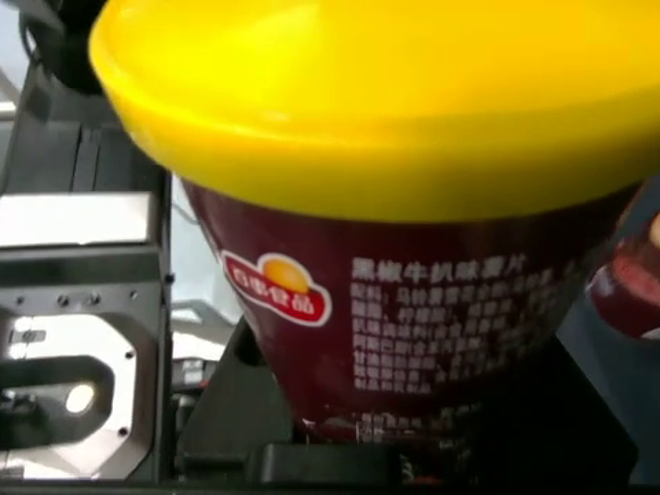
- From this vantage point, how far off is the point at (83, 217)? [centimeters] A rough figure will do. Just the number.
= 41
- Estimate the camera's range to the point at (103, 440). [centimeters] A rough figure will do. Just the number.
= 34
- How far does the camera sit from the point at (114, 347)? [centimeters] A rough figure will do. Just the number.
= 38
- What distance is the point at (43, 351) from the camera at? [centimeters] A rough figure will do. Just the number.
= 37
